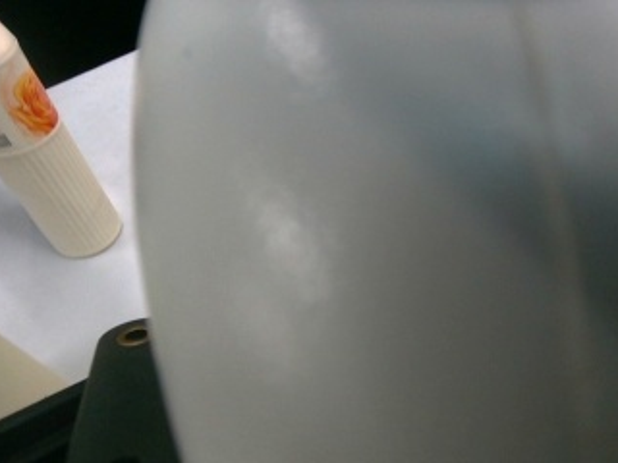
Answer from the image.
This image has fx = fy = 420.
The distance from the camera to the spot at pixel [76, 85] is 51.0 centimetres.
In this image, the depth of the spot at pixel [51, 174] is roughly 29.2 centimetres.
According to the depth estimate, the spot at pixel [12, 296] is 33.8 centimetres from the camera.
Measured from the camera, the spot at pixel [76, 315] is 32.6 centimetres away.
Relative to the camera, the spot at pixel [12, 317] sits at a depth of 32.6 centimetres.
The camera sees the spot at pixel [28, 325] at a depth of 32.2 centimetres.
